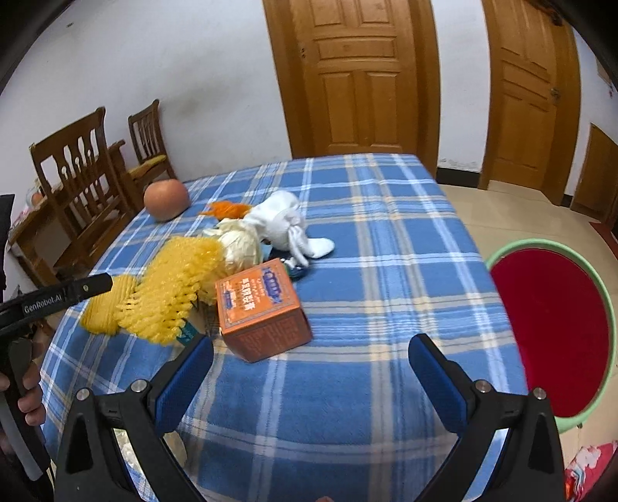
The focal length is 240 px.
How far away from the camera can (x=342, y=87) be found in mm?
1263

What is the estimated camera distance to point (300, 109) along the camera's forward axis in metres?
1.338

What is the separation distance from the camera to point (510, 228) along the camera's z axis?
101.2 cm

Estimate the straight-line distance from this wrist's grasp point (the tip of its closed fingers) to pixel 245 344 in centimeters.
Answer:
4.1

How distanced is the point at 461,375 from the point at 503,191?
6.463 feet

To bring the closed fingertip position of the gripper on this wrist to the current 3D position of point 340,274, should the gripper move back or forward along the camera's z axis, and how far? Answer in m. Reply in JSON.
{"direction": "forward", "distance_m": 0.070}

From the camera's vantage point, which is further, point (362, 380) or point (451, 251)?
point (451, 251)

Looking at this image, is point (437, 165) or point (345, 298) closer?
point (345, 298)

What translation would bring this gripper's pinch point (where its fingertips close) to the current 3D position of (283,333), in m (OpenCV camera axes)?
(-0.017, 0.003, 0.011)

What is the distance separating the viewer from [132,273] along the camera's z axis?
0.825 ft

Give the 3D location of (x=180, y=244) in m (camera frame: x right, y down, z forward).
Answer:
(-0.092, -0.017, 0.151)

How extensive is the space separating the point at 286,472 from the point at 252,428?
0.116 ft

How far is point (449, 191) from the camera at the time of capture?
1.330m

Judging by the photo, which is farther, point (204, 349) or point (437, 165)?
point (437, 165)

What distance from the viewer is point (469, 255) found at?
18.8cm

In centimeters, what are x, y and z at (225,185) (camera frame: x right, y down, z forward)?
(-14.8, -14.7, 38.3)

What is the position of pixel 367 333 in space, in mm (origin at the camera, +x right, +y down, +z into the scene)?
(40, 45, 157)

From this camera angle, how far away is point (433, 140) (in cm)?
119.7

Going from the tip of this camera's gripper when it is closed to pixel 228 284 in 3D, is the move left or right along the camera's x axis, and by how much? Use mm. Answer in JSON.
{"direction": "left", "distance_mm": 53}

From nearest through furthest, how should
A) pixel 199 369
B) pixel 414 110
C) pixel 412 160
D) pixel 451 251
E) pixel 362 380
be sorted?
pixel 199 369
pixel 362 380
pixel 451 251
pixel 412 160
pixel 414 110

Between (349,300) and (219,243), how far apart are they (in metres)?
0.104

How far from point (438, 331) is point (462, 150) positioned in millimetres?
1613

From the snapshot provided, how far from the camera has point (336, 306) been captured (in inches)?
6.95

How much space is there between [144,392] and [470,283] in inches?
8.78

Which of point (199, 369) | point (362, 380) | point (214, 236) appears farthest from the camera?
point (214, 236)

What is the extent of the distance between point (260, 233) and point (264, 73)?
1477mm

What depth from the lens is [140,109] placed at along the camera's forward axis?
1.219m
